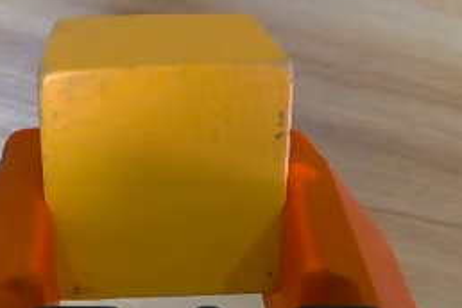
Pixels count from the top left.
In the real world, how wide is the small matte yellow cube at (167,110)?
I'd put it at 38 millimeters.

